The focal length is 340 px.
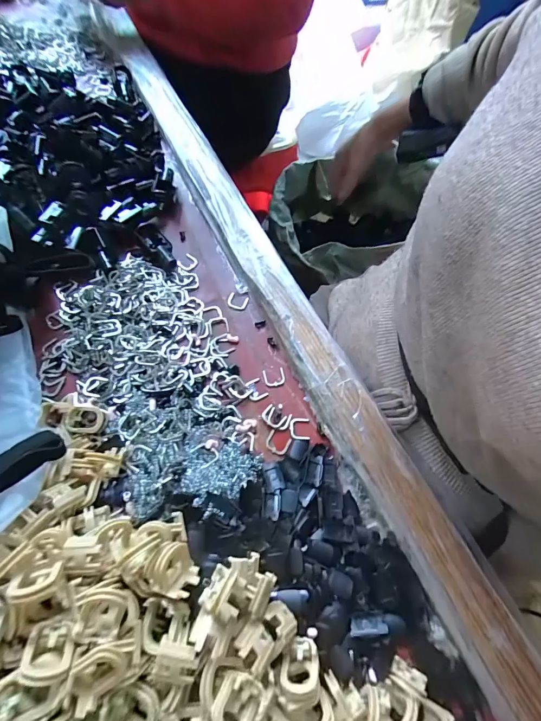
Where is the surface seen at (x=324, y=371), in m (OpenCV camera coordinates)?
(0.048, 0.009, 0.298)

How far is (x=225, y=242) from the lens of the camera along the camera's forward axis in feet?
1.189

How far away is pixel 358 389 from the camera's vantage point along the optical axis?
292mm

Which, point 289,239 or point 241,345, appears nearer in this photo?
point 241,345

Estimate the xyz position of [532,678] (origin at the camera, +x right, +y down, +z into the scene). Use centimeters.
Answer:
(16.4, 20.0, 21.1)

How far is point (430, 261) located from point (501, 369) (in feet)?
0.244

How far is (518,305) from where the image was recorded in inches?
5.95

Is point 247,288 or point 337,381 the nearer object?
point 337,381

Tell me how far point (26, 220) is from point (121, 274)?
0.093 meters

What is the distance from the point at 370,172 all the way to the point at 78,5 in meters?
0.558

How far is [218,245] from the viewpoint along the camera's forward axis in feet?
1.213

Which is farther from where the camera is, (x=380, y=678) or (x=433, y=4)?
(x=433, y=4)

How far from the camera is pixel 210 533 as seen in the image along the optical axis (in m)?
0.229

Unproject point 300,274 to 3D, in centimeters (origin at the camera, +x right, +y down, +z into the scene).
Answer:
(5.3, -15.6, 60.4)

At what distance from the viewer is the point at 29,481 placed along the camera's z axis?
220mm

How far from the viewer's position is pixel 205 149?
413 mm

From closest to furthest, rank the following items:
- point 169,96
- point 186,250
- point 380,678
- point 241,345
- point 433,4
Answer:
1. point 380,678
2. point 241,345
3. point 186,250
4. point 169,96
5. point 433,4

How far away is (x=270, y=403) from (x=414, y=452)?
0.416 ft

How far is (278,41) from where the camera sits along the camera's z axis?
52.4 cm

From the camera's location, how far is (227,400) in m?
0.292

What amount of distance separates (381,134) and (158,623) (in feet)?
1.976

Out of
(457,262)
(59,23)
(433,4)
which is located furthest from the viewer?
(433,4)

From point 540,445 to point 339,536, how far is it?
0.490 feet
